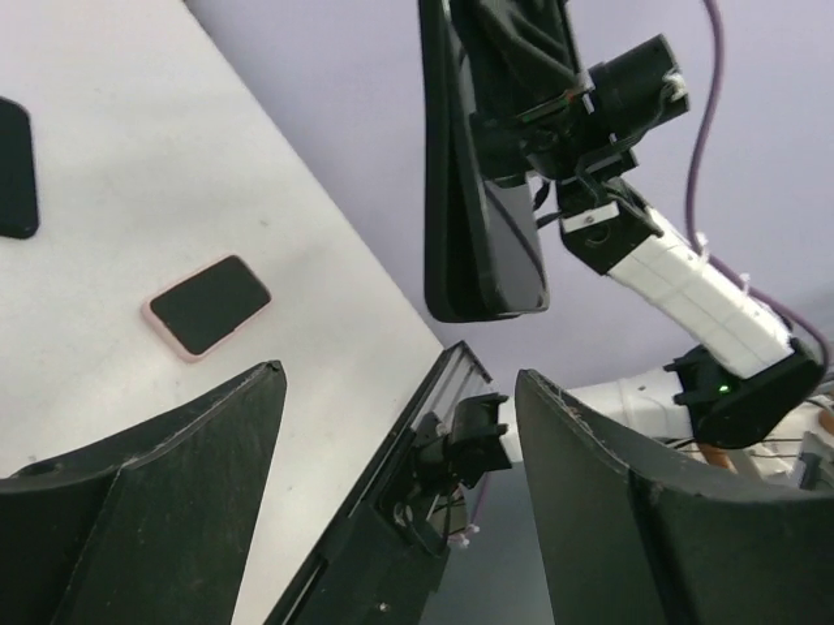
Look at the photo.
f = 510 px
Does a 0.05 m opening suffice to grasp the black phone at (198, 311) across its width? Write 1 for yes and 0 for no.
0
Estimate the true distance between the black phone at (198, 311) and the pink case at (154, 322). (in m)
0.048 m
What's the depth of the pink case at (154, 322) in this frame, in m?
0.480 m
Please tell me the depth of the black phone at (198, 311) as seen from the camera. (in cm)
51.9 cm
